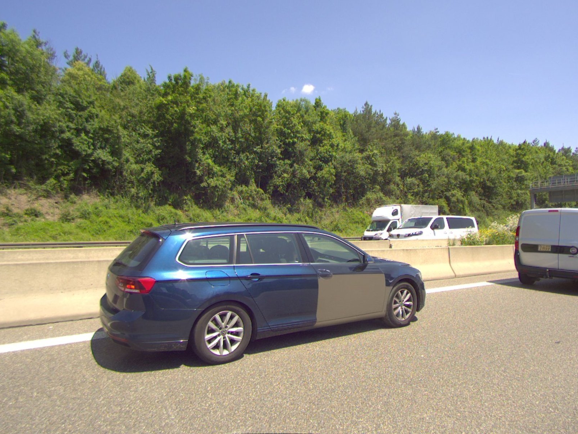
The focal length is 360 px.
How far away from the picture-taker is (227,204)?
120ft

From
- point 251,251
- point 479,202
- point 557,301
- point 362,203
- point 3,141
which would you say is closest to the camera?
point 251,251

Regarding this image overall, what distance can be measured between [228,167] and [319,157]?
11757 millimetres

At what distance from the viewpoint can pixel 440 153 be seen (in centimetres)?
6190

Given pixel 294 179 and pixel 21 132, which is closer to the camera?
pixel 21 132

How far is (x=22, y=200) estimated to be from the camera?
2807 centimetres

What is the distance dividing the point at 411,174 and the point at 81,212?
44.0 m

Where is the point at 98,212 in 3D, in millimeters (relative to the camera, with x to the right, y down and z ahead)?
(-16048, -399, 29387)

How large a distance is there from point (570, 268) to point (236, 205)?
32952 millimetres

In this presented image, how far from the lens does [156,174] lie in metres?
32.3

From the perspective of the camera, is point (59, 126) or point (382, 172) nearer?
point (59, 126)

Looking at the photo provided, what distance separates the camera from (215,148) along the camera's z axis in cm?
3755

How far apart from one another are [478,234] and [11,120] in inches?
1415

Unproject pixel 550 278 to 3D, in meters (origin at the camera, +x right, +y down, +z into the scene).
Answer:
(7.05, 1.60, 9.81)

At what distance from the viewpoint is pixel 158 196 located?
1356 inches

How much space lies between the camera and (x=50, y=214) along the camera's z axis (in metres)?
27.9

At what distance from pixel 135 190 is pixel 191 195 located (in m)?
5.38

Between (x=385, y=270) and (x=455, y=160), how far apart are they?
64397 mm

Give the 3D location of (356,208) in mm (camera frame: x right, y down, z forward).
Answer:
(8763, -1117, 47097)

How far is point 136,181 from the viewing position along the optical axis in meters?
33.2

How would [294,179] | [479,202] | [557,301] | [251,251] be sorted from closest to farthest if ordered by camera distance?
[251,251] → [557,301] → [294,179] → [479,202]

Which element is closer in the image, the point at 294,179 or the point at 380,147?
the point at 294,179

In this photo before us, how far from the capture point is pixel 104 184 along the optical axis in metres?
33.1
